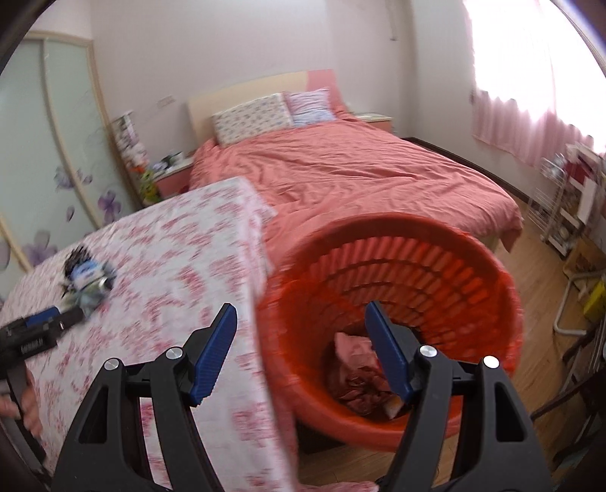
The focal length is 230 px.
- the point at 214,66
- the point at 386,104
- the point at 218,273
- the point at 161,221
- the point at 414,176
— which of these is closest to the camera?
the point at 218,273

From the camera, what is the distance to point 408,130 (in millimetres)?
2551

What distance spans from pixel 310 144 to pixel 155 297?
4.754 feet

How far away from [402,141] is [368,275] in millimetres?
1332

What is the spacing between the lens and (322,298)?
327mm

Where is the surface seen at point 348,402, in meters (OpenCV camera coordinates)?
(0.074, 0.248, 0.310)

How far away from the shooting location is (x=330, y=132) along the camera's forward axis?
1617 mm

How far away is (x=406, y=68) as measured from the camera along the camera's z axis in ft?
6.613

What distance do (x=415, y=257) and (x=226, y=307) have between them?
0.285m

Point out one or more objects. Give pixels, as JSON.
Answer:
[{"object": "orange basket", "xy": [394, 318]}]

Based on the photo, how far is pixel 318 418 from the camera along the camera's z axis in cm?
13.6

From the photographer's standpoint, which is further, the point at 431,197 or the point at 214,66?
the point at 214,66

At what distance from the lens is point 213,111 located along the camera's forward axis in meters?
1.761

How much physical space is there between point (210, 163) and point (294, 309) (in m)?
1.494

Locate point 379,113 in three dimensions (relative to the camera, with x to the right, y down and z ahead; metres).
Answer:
(0.912, -1.581, 2.328)

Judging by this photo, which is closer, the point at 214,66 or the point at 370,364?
the point at 370,364

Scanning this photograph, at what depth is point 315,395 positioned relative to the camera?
0.159 metres

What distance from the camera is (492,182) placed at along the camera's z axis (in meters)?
0.792
